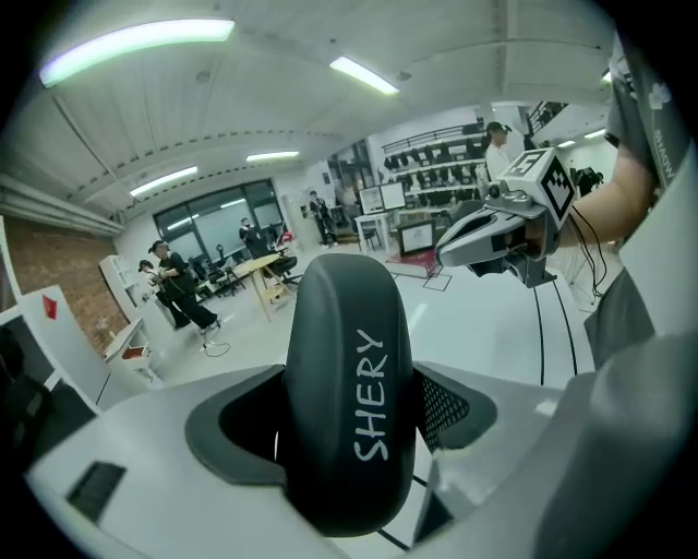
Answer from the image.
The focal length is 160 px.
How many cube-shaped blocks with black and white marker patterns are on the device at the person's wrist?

There is one cube-shaped marker block.

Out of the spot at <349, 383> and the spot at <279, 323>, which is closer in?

The spot at <349, 383> is closer to the camera.

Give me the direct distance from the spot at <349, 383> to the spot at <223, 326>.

2.87 m

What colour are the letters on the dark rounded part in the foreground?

The letters are white.

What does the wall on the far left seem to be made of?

It seems to be made of brick.

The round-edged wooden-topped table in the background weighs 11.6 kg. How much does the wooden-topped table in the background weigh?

The wooden-topped table weighs 11.6 kg.

